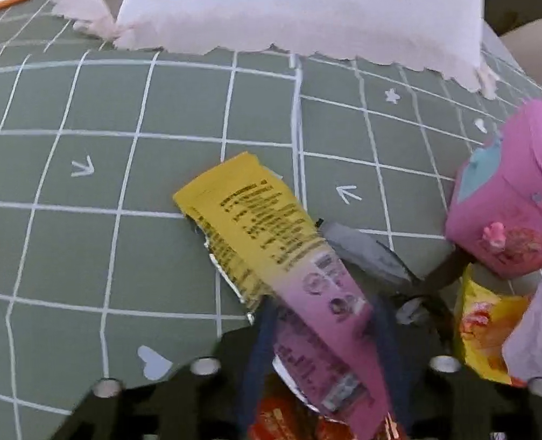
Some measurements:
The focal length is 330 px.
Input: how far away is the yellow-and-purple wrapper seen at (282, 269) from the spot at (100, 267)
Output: Best guess: 8.2 cm.
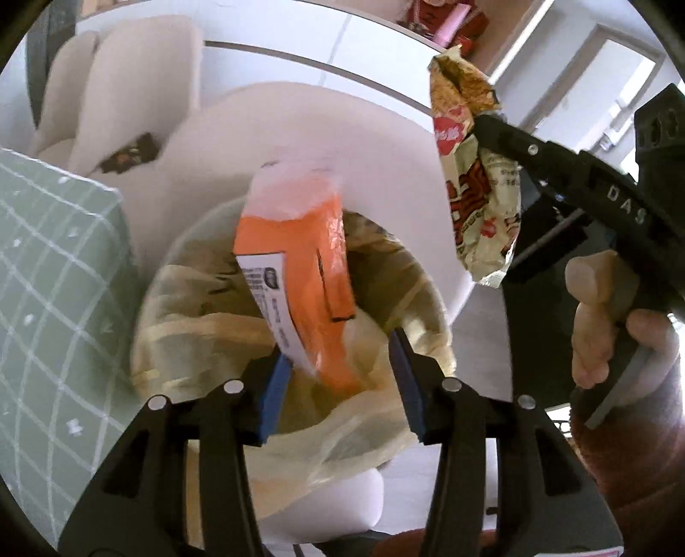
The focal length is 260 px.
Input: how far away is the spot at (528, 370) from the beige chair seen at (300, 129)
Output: Best guess: 162.8 cm.
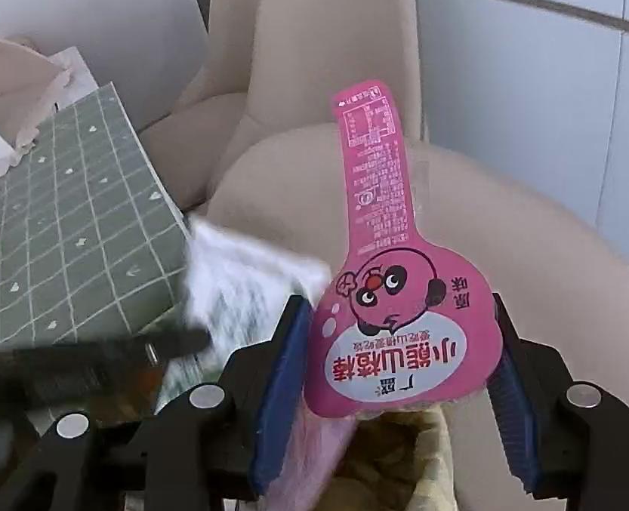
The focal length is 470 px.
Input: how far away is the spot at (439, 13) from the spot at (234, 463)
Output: Best guess: 96.4 cm.
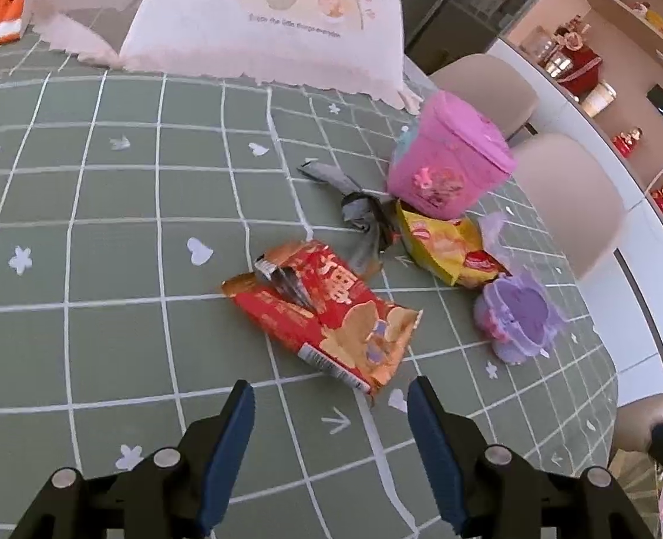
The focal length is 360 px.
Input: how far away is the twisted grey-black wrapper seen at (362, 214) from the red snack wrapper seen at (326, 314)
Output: Best guess: 10.5 cm.
